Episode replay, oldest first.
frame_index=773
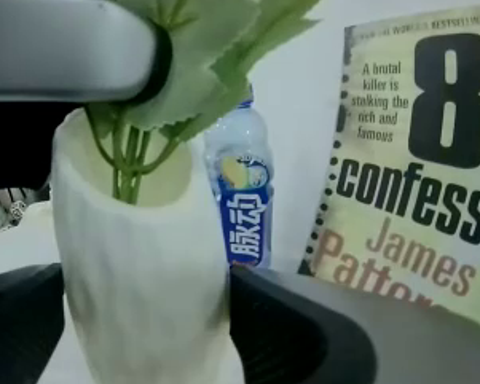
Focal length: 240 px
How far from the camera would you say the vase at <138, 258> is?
65 mm
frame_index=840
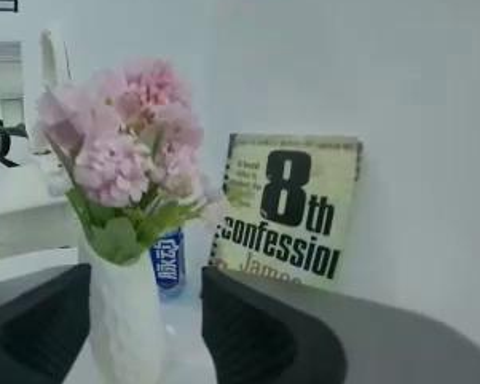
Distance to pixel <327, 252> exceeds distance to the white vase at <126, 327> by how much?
109 mm
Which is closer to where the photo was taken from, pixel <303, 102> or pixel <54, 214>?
pixel <303, 102>
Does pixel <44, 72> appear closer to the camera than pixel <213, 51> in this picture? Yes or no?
no
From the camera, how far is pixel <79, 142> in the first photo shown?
60 mm
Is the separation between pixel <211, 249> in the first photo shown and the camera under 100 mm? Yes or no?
yes
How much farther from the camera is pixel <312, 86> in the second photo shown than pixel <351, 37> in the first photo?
97 mm
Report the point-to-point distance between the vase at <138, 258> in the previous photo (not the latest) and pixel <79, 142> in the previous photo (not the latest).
40 mm
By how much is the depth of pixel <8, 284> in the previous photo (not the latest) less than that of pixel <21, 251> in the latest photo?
610 mm
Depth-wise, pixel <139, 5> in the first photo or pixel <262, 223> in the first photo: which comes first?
pixel <139, 5> in the first photo
